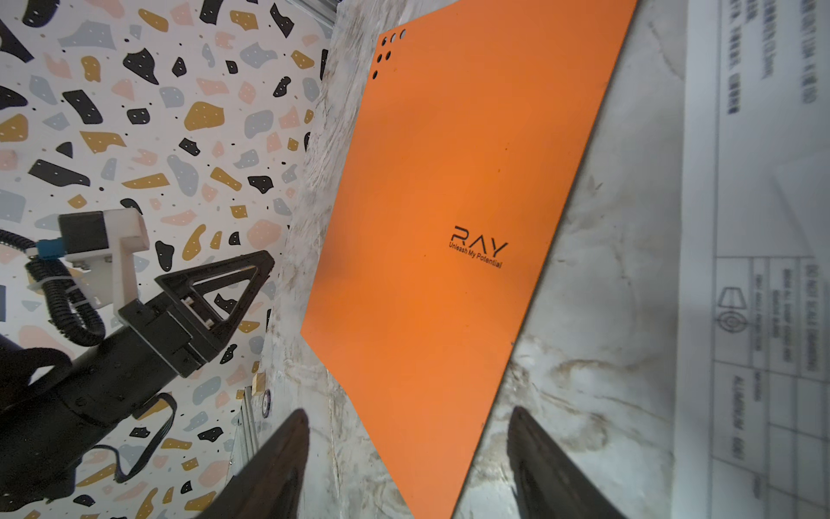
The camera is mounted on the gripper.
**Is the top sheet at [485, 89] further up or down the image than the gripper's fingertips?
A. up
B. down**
A

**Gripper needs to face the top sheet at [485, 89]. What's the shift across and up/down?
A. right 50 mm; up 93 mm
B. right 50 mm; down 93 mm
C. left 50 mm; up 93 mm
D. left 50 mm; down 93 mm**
A

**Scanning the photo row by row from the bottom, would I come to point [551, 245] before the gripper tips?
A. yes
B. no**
B

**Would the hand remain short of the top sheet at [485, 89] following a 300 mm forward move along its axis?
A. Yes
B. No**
B

